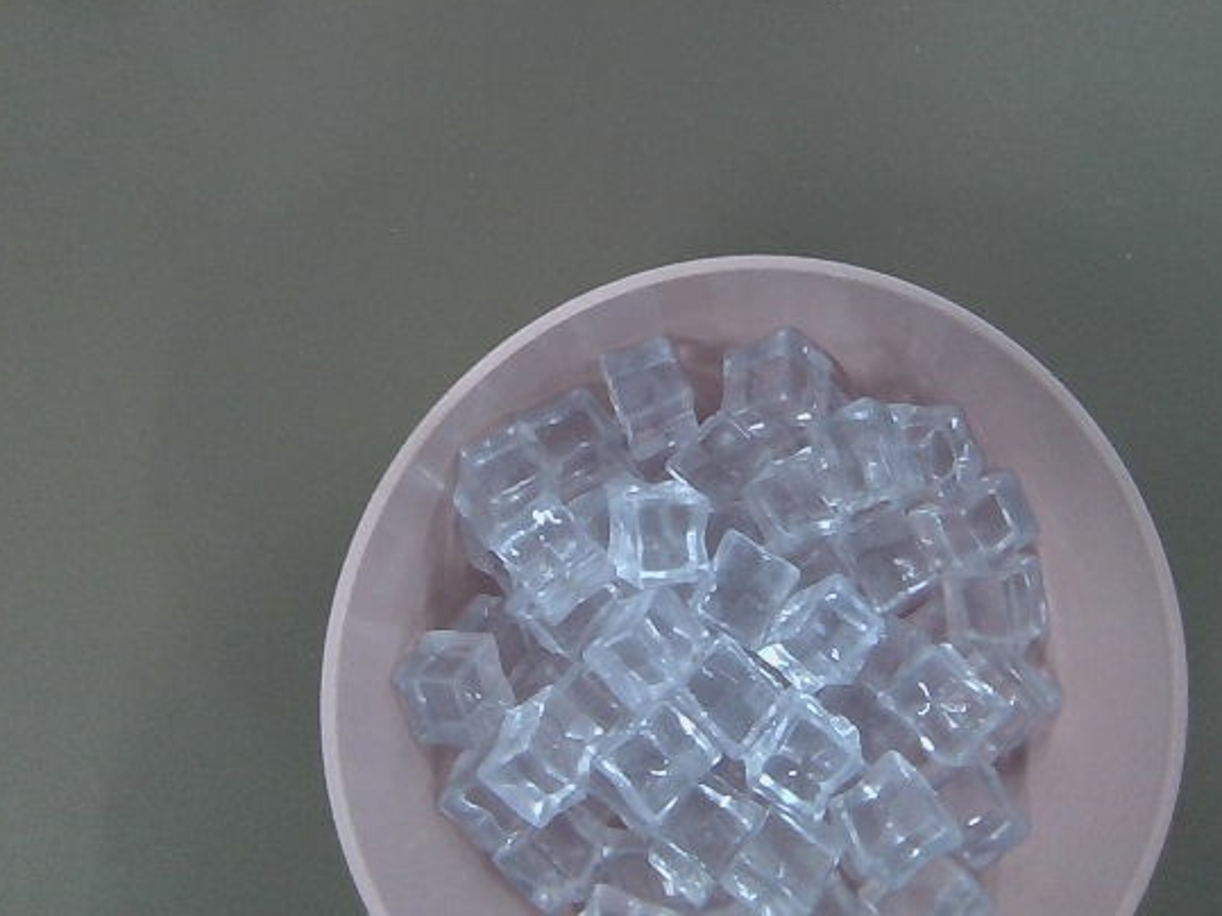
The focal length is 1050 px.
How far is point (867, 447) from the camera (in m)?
0.28
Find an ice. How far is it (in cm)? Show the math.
Location: (452, 683)
Edges: (433, 630), (473, 744)
Size in the image = sqrt((473 - 433)^2 + (744 - 630)^2) = 121 px
Actual size ≈ 3.0 cm
Depth = focal length * actual size / size in the image = 1050 * 3.0 / 121 = 26.0 cm
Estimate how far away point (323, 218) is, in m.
0.33
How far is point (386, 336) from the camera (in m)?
0.33
